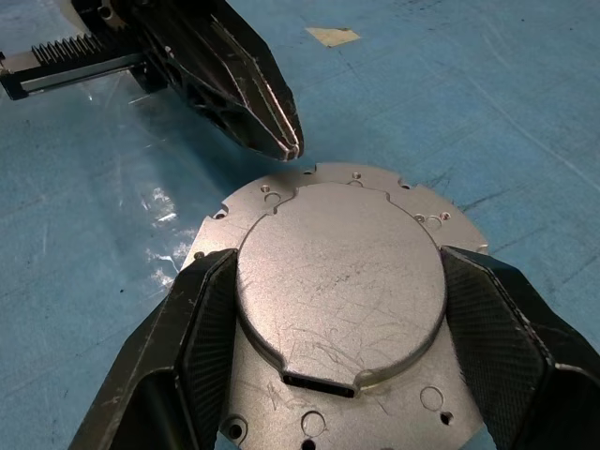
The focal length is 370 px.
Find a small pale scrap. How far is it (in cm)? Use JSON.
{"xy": [330, 37], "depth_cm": 23.5}
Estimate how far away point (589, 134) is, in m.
0.181
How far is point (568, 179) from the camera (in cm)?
16.6
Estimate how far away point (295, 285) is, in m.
0.091
